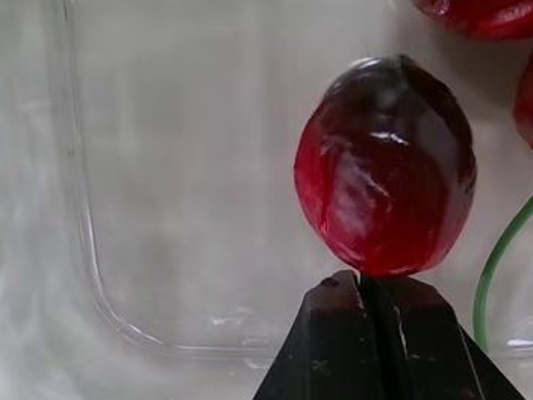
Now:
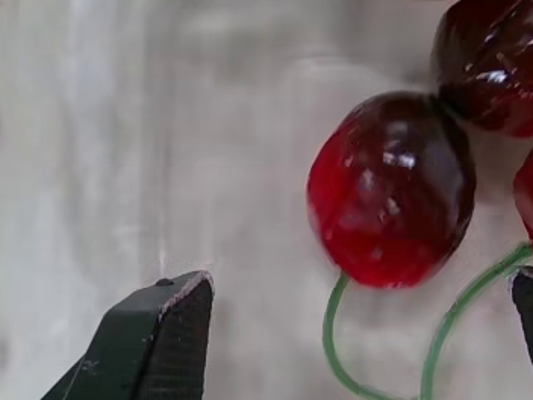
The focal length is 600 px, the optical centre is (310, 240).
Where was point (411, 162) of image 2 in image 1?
moved
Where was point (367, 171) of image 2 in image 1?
moved
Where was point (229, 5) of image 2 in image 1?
out of view
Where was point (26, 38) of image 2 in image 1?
out of view
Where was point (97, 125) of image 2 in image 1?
out of view
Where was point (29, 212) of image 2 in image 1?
out of view
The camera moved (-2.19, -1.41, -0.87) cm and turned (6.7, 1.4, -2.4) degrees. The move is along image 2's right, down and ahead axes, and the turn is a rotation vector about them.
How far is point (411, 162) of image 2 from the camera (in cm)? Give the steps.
Same point in image 1: it moved, so can't triangulate
Depth ≈ 9.1 cm
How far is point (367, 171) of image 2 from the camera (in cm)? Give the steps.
Same point in image 1: it moved, so can't triangulate
Depth ≈ 9.2 cm
